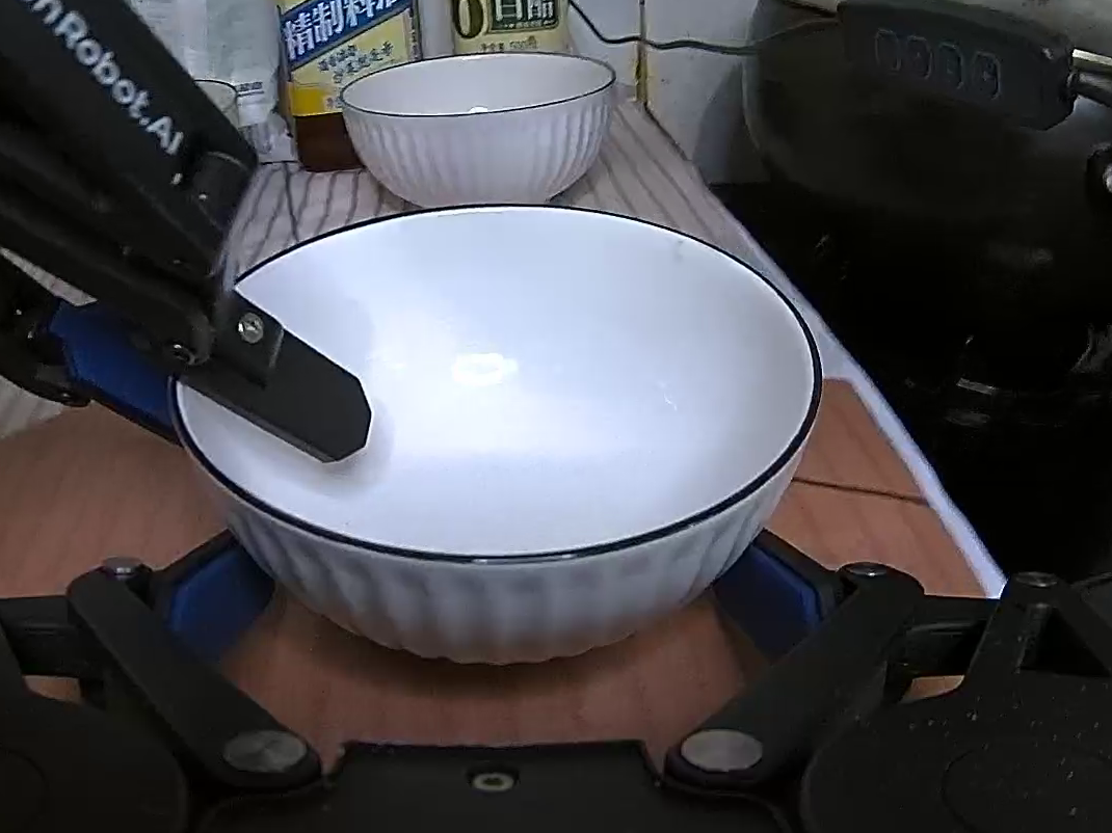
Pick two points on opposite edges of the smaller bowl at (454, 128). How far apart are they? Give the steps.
True size ~ 10.5 cm
Opposite edges: (349, 135), (608, 124)
Size in the image = sqrt((608 - 349)**2 + (135 - 124)**2) = 259 px
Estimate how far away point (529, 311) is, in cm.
17.9
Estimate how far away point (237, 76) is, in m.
0.403
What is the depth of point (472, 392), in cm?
17.7
